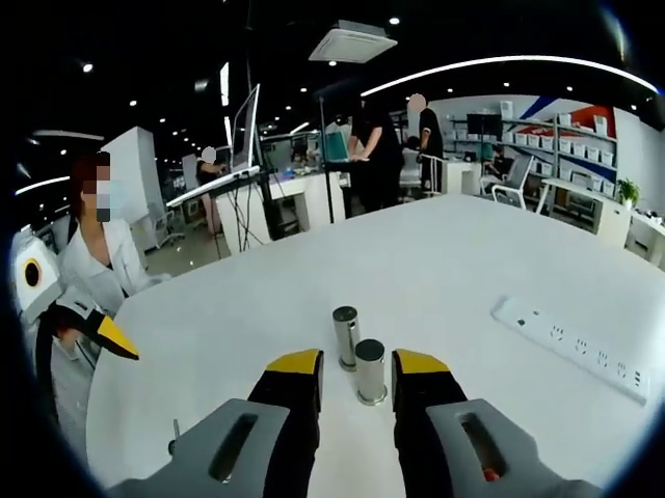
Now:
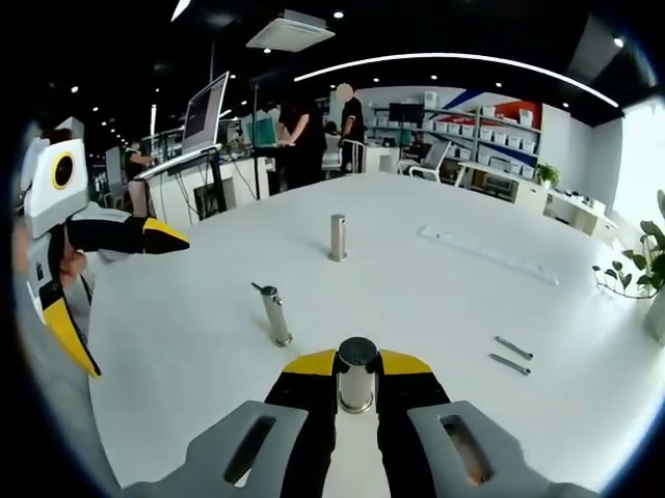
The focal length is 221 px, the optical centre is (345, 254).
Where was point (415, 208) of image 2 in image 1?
[495, 258]
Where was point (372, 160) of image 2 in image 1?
[454, 176]
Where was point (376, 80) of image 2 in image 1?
[450, 90]
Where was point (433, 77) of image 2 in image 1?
[506, 84]
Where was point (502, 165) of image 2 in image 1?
[584, 181]
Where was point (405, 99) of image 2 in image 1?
[481, 109]
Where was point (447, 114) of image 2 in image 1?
[525, 125]
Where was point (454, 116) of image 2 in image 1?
[532, 127]
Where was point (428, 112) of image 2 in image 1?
[506, 123]
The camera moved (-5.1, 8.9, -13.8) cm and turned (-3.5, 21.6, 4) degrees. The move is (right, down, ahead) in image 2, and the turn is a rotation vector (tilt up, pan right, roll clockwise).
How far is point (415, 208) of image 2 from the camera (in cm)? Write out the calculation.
In image 1: (495, 258)
Lens distortion: too large to triangulate
Depth ≈ 53.7 cm
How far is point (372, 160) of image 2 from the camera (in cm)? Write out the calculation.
In image 1: (454, 176)
Lens distortion: too large to triangulate
Depth ≈ 344.4 cm
